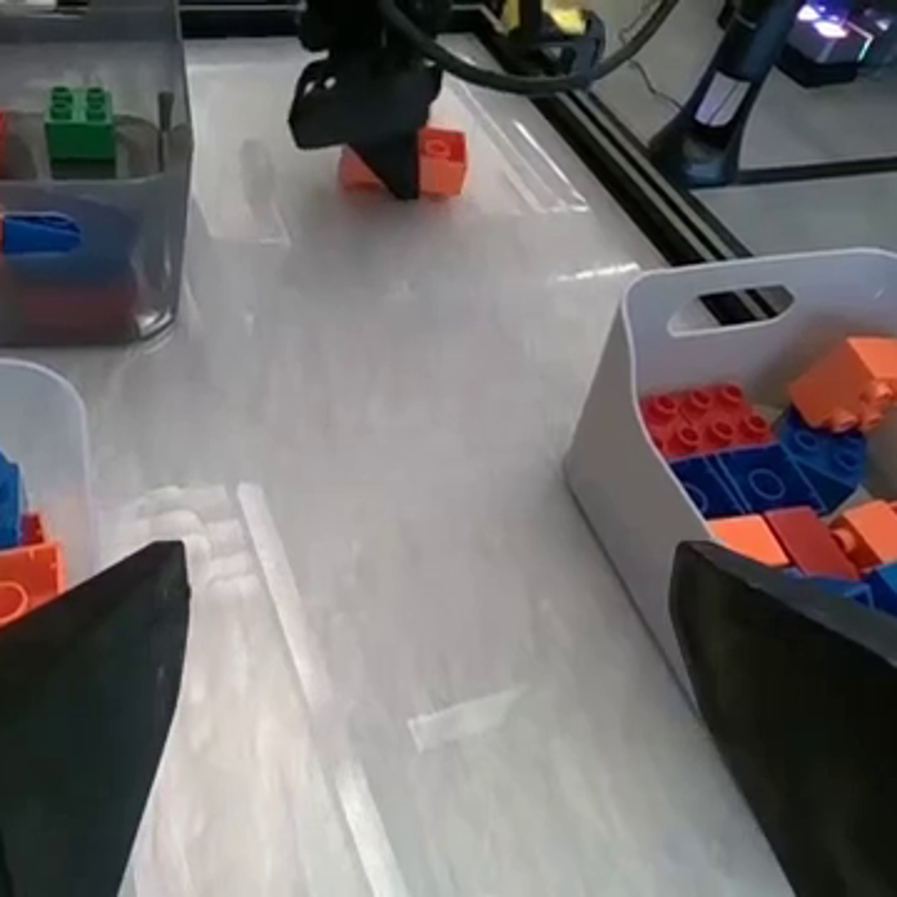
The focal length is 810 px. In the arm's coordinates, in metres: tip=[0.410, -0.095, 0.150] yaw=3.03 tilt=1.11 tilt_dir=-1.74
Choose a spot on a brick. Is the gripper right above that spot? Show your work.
Brick: pixel (427, 163)
Spot straight below the gripper: (320, 894)
Offset right in the image ≈ 0.042 m
Offset up in the image ≈ 0.335 m
Image right, in the arm's axes = (cos(yaw), sin(yaw)) = (cos(3.03), sin(3.03)) = (-0.994, 0.111)
Image up, in the arm's axes = (-sin(yaw), cos(yaw)) = (-0.111, -0.994)
Move = offset right · image right + offset up · image up = 0.042 · (-0.994, 0.111) + 0.335 · (-0.111, -0.994) = (-0.079, -0.328) m
Goal = tip + move = (0.410, -0.095) + (-0.079, -0.328) = (0.331, -0.423) m
Distance to move = √((-0.079)² + (-0.328)²) = 0.337 m
Lined up (within 0.02 m)? 0.337 ≥ 0.02, so no
